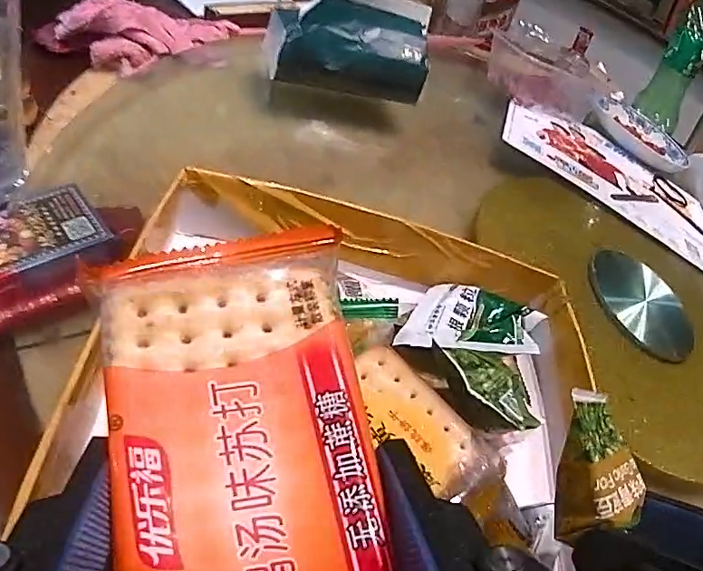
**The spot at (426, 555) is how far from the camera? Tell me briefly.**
8.3 centimetres.

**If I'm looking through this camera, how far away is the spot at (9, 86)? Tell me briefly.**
Somewhere near 28.9 centimetres.

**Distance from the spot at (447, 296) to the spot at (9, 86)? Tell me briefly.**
Straight line: 29.5 centimetres.

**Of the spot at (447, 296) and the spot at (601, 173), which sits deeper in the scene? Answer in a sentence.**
The spot at (601, 173) sits farther back.

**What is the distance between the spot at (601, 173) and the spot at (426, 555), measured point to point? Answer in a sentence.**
It's about 58.7 centimetres.

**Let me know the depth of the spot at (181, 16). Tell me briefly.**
Around 62.1 centimetres.

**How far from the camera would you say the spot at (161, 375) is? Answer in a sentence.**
Its depth is about 11.3 centimetres.

